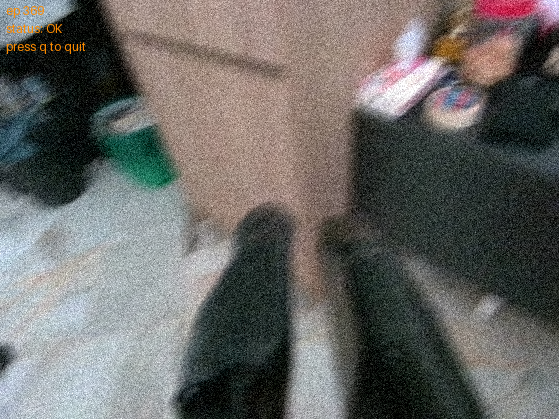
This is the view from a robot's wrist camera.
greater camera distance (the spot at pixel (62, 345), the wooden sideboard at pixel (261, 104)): spot at pixel (62, 345)
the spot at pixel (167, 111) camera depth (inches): 34.8
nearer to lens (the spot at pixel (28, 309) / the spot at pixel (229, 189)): spot at pixel (229, 189)
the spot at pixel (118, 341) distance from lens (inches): 39.1
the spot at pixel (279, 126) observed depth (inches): 23.4
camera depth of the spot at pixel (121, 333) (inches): 39.7
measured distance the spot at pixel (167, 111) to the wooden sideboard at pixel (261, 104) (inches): 15.4
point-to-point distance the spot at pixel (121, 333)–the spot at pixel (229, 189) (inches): 20.9
